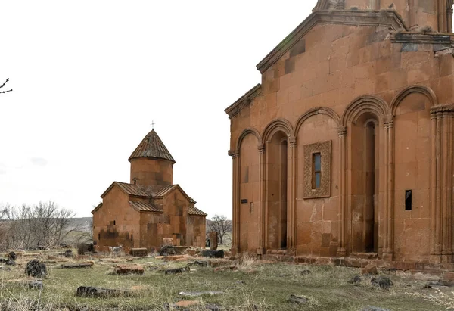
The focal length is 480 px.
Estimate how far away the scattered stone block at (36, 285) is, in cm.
821.9
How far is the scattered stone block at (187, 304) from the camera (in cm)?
663.3
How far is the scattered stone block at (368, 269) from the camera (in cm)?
1040.6
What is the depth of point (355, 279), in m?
9.625
